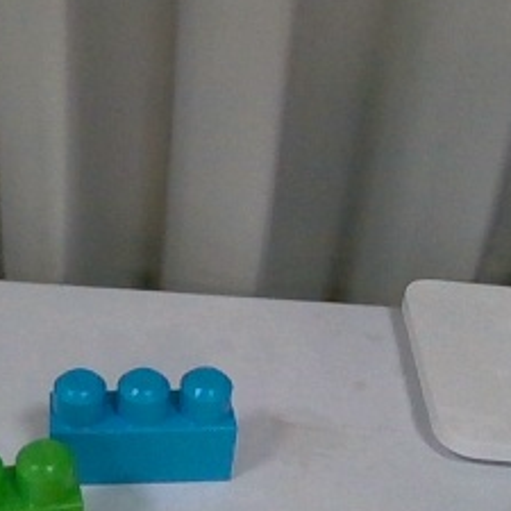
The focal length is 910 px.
If the blue brick @ (144, 432) were shoved to the right across the picture, would it head toward the edge or the middle? the middle
If the robot shifts sideways to the camera's right, does it go away from or toward the blue brick @ (144, 432)? away from
